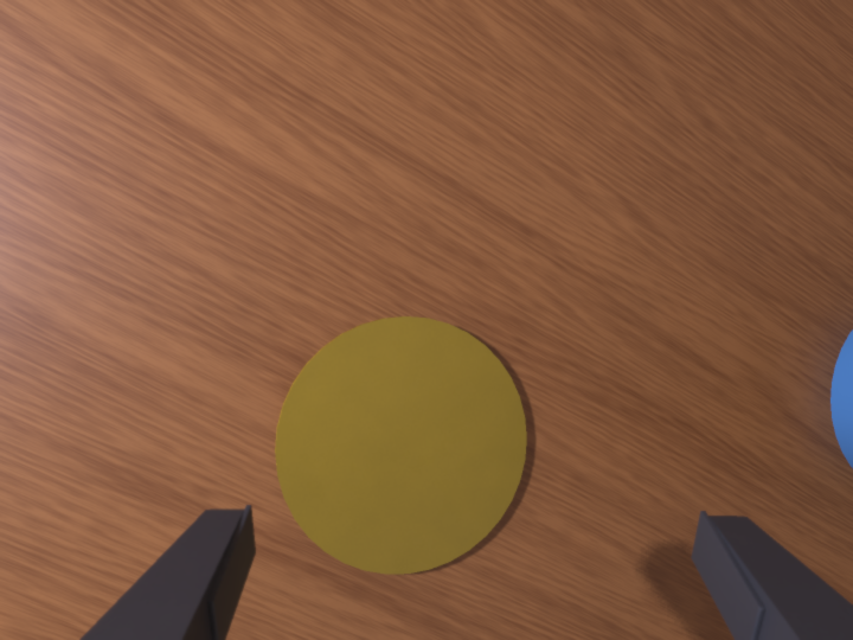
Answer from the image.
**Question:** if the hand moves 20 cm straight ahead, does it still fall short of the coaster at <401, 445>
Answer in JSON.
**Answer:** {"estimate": false}

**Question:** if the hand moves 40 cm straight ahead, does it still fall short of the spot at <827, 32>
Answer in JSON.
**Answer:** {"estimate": false}

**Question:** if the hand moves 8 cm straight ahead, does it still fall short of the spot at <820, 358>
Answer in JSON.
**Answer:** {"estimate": true}

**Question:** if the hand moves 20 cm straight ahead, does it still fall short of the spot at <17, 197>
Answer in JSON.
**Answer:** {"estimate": false}

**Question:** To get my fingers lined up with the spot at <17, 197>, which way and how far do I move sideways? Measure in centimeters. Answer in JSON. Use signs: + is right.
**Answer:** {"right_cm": -13.6}

